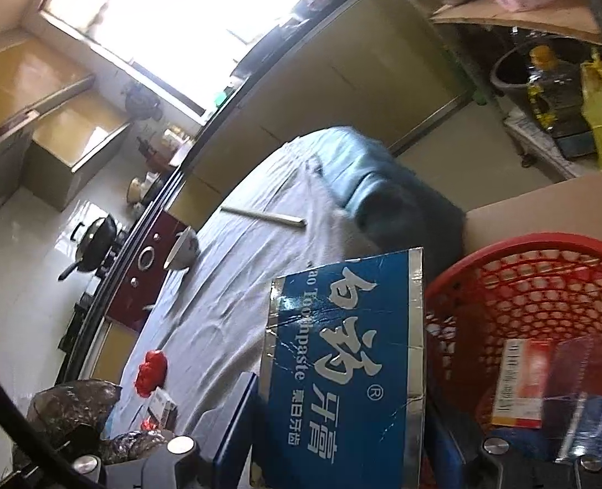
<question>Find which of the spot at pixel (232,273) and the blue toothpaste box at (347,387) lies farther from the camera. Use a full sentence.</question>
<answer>Of the two, the spot at pixel (232,273) and the blue toothpaste box at (347,387), the farther is the spot at pixel (232,273).</answer>
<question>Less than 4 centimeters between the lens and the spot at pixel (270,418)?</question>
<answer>No.</answer>
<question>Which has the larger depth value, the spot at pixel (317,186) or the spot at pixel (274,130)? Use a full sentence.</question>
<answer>Measured from the camera, the farther of the spot at pixel (317,186) and the spot at pixel (274,130) is the spot at pixel (274,130).</answer>
